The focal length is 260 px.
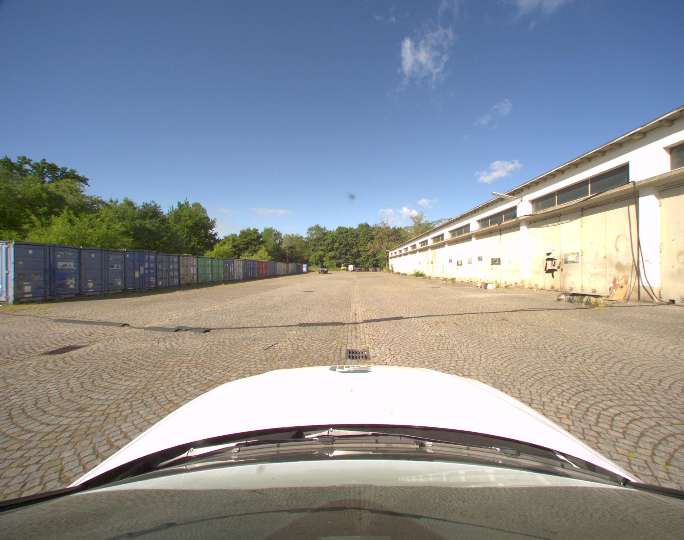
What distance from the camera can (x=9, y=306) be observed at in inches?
405

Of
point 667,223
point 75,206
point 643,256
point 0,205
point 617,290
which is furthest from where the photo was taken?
point 75,206

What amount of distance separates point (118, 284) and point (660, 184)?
965 inches

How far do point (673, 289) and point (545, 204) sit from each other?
25.6ft

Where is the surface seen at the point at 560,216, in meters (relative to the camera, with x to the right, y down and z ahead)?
(9.98, -2.40, 11.94)

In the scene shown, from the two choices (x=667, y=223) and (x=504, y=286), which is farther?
(x=504, y=286)

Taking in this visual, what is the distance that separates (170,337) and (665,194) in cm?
1458

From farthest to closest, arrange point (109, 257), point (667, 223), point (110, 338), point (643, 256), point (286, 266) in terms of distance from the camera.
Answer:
point (286, 266) > point (109, 257) > point (643, 256) > point (667, 223) > point (110, 338)

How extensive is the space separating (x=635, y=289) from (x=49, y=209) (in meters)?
48.1

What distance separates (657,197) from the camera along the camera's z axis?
26.8 ft

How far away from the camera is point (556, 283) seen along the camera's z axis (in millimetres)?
12300

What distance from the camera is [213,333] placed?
606 cm

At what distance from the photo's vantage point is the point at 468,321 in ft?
21.8

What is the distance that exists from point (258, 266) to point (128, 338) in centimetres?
3317

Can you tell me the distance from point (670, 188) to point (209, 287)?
25.1m

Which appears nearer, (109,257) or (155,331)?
(155,331)

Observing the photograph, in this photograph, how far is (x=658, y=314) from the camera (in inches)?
257

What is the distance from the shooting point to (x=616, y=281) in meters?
9.33

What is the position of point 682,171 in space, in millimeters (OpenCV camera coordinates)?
(9481, -2711, 7237)

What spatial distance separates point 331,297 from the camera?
42.6 ft

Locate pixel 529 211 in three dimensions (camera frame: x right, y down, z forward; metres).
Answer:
(9.93, -3.08, 13.92)

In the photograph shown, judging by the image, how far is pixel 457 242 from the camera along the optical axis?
23943 millimetres

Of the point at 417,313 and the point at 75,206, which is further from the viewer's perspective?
the point at 75,206
